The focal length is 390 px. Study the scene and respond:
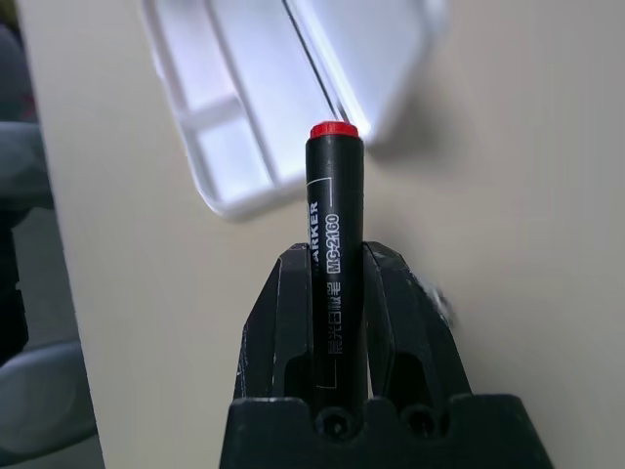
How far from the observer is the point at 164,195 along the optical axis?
216mm

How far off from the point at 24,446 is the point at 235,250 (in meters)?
0.26

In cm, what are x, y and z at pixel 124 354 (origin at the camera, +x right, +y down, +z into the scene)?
(-9.3, 6.1, 19.5)

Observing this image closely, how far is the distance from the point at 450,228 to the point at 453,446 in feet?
0.50

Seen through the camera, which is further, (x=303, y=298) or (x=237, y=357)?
(x=237, y=357)

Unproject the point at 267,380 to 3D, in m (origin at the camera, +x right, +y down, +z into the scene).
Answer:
(-0.008, 0.029, 0.076)

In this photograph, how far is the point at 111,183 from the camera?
0.726ft

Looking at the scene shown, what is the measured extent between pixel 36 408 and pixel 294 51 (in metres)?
0.34

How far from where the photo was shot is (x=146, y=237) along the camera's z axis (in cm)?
21.0

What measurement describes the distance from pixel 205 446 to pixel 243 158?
146mm

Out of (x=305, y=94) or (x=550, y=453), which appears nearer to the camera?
(x=550, y=453)

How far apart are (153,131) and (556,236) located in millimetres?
226

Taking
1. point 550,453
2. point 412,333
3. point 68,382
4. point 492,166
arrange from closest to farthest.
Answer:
point 412,333
point 550,453
point 492,166
point 68,382

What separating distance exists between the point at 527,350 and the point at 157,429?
17.9 centimetres

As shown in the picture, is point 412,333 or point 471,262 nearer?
point 412,333

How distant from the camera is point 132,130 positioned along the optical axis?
229 mm

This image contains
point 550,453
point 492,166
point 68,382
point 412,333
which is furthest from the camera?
point 68,382

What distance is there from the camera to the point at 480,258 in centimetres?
19.1

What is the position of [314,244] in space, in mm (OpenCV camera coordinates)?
(3, 3, 120)

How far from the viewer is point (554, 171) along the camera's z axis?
0.20 m

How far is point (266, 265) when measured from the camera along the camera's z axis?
20.1 centimetres

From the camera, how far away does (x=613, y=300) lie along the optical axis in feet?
0.59

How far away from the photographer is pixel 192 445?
0.592 feet
